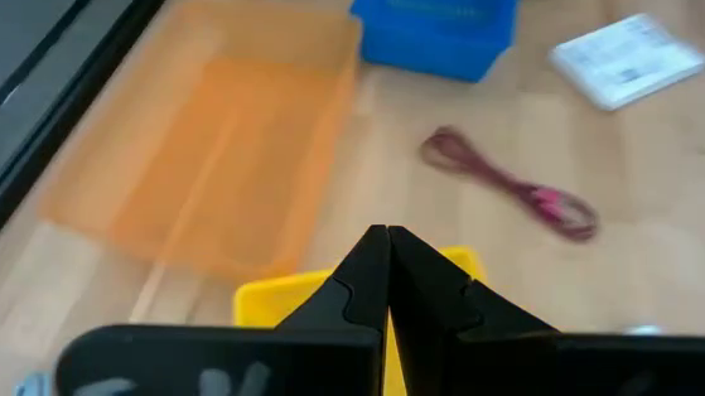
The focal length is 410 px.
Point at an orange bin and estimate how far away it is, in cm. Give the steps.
Pixel: (189, 183)
Endpoints: (162, 260), (243, 1)
Span in the image = √((243 - 162)² + (260 - 1)²) = 271 px
True span ≈ 25.3 cm
Depth = focal length · true span / span in the image = 410 · 25.3 / 271 = 38.3 cm
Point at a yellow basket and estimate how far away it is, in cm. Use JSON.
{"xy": [268, 299], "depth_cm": 26.2}
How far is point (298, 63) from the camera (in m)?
0.436
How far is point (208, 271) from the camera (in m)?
0.319
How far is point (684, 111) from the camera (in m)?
0.388
